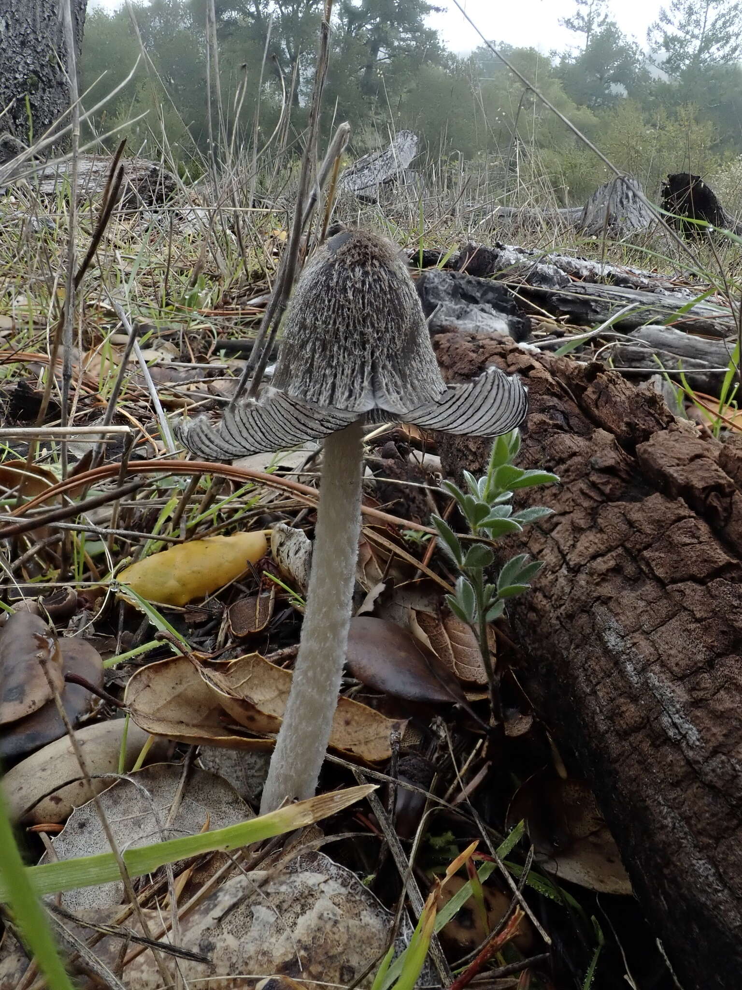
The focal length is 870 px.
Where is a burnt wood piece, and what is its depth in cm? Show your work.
Position in the image: (470, 305)
Opposite edges: (418, 288), (529, 323)
Span in pixels = sqrt((529 - 418)^2 + (323 - 288)^2) = 116 px
True span ≈ 6.1 cm
Distance from the camera = focal length * true span / span in pixels = 870 * 6.1 / 116 = 45.8 cm
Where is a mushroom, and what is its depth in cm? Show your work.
Position in the image: (335, 404)
Opposite edges: (279, 804), (382, 238)
Span in pixels = sqrt((382 - 279)^2 + (804 - 238)^2) = 575 px
True span ≈ 13.7 cm
Distance from the camera = focal length * true span / span in pixels = 870 * 13.7 / 575 = 20.7 cm
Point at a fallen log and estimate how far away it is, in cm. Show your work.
Position in the image: (552, 261)
Opposite edges: (451, 255), (689, 289)
Span in pixels = sqrt((689 - 451)^2 + (289 - 255)^2) = 240 px
True span ≈ 17.3 cm
Distance from the camera = focal length * true span / span in pixels = 870 * 17.3 / 240 = 62.7 cm
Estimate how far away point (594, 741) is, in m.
0.225
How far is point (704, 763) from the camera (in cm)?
20.3
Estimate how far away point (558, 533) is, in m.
0.253
